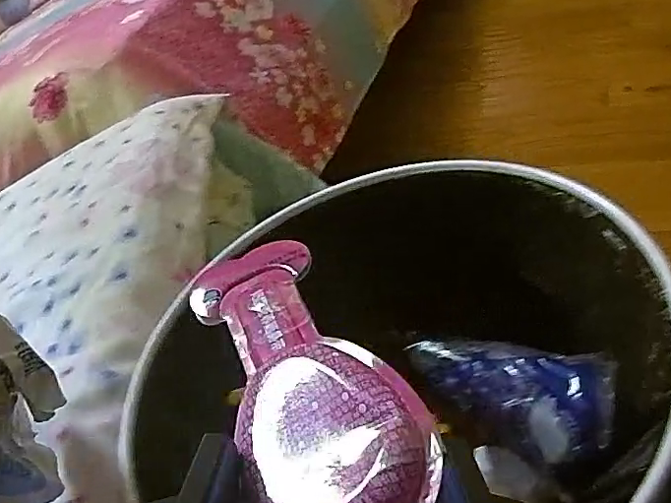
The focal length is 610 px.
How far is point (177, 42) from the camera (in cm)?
66.9
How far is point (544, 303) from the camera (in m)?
0.239
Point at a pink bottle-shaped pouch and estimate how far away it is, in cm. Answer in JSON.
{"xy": [340, 446], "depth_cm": 10.3}
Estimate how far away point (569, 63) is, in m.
1.071
